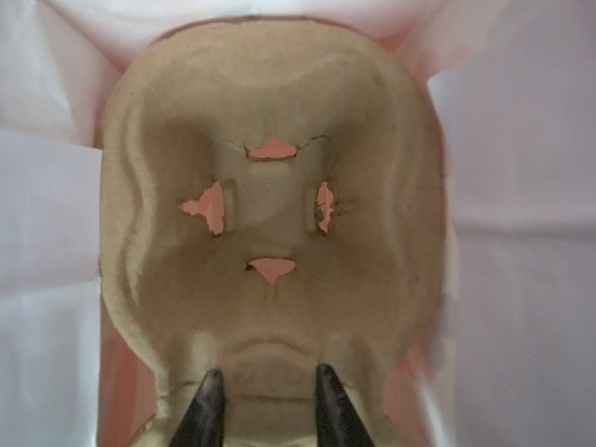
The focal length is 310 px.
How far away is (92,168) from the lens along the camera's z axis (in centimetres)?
9.1

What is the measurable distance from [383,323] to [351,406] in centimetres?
2.9

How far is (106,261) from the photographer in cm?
9.0

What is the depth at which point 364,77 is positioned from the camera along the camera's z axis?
0.097m

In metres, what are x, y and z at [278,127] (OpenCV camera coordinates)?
(-0.008, -0.034, 0.115)

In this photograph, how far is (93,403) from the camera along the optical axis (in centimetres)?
10.5

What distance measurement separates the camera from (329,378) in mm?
90

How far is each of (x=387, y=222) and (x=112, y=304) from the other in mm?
88

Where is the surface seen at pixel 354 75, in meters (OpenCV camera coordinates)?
(0.017, -0.045, 0.098)

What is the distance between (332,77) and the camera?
0.325 feet

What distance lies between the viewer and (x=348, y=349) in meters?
0.097

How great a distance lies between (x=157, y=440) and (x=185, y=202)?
0.071 metres

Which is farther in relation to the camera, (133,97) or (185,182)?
(185,182)

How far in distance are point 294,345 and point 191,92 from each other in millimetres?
83

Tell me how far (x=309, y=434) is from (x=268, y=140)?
0.312 ft

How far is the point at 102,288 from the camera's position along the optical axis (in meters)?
0.090

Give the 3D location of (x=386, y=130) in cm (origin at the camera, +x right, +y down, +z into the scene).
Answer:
(2.8, -2.8, 10.1)

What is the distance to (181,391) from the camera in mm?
94

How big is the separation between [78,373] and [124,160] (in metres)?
0.070
